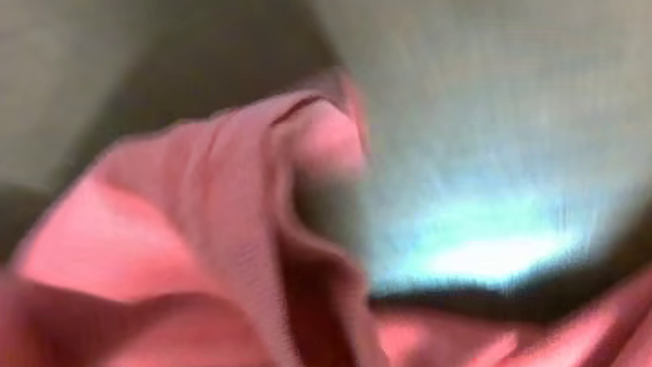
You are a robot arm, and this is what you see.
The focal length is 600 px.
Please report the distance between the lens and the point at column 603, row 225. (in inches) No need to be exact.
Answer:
6
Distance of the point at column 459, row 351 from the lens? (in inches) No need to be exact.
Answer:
6
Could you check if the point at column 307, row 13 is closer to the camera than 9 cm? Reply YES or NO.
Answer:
NO
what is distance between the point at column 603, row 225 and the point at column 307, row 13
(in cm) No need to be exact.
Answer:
9
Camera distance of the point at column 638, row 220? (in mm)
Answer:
152
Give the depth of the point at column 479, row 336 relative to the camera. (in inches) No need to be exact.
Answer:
6
